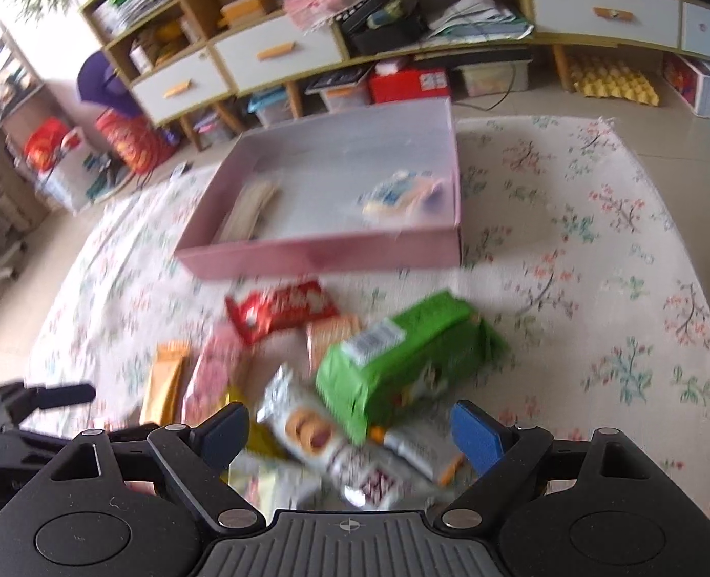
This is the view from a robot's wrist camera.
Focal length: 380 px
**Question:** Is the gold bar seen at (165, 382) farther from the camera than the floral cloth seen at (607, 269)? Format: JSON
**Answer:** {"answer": true}

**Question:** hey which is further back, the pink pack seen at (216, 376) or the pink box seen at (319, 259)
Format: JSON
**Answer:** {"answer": "pink box"}

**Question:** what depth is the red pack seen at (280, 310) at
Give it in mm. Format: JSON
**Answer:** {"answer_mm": 267}

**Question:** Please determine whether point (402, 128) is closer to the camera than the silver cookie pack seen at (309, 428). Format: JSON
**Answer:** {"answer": false}

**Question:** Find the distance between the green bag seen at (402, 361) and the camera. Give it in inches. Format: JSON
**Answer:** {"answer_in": 7.5}

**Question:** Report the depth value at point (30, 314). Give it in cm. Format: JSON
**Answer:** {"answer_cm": 120.4}

